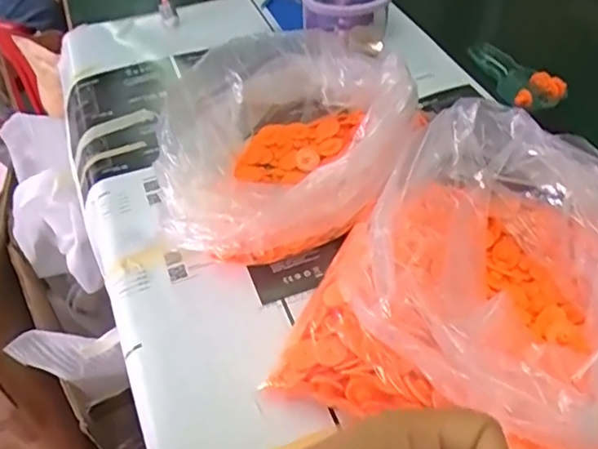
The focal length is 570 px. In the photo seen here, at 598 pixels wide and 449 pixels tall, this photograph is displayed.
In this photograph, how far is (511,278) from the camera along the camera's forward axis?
41.7cm

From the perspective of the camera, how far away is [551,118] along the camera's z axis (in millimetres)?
1112

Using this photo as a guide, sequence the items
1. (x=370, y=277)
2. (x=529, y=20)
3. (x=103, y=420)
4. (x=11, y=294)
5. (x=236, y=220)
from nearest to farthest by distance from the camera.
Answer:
(x=370, y=277)
(x=236, y=220)
(x=103, y=420)
(x=11, y=294)
(x=529, y=20)

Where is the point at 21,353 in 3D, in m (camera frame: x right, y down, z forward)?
(-0.287, 0.133, 0.587)

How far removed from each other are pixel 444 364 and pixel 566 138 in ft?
0.68

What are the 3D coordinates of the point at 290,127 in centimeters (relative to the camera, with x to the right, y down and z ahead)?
(-0.8, -9.1, 53.3)

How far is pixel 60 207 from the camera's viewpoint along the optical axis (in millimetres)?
601

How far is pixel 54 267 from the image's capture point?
0.74m

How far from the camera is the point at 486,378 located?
294mm

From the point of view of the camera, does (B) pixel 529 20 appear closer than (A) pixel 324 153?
No

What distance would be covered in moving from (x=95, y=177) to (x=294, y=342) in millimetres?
271

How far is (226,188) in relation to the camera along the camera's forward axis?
435 mm

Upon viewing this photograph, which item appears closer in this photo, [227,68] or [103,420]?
[227,68]

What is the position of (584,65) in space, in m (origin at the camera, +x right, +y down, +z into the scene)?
(0.543, -0.302, 1.080)

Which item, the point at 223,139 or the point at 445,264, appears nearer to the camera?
the point at 445,264

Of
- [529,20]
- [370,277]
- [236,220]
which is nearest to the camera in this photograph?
[370,277]

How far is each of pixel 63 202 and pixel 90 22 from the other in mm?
275

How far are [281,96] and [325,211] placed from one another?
15.4 cm

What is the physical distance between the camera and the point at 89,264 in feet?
2.21

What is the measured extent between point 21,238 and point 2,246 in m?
0.06

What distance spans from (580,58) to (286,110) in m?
0.77

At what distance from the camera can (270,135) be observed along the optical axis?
21.03 inches

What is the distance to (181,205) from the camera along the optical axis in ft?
1.42
